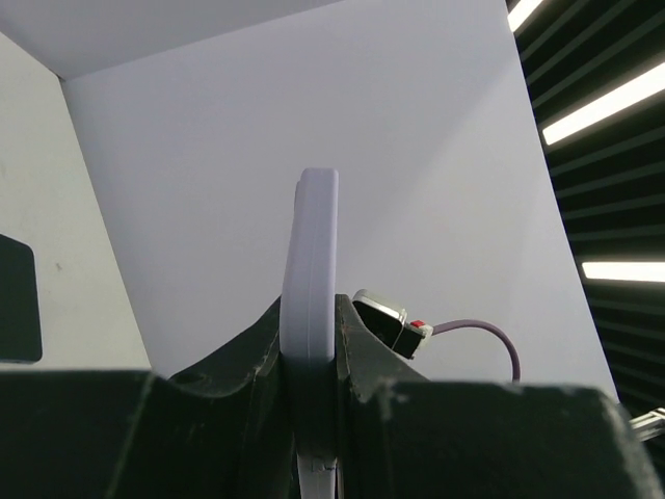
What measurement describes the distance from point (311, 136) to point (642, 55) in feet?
5.28

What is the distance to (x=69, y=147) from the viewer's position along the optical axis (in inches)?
28.11

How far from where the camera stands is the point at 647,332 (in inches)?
88.18

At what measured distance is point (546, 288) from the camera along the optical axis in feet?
2.98

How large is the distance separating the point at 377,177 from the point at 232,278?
36.6 cm

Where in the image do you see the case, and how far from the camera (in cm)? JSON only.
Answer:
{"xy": [313, 251], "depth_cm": 10.1}

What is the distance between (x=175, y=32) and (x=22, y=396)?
2.988 feet

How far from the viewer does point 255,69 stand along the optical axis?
841mm

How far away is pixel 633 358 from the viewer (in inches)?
95.68

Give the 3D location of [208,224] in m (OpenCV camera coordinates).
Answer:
(-0.243, -0.060, 0.814)

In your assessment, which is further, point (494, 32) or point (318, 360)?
point (494, 32)

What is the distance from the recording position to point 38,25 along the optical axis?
0.66m

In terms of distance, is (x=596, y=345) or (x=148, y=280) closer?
(x=148, y=280)

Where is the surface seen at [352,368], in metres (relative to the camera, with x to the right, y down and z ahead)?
(0.004, 0.022, 0.080)

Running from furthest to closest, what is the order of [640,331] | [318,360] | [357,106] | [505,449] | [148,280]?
1. [640,331]
2. [357,106]
3. [148,280]
4. [318,360]
5. [505,449]

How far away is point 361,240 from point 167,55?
547mm

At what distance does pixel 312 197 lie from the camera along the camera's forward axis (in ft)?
0.36

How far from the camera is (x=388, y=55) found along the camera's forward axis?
872 mm
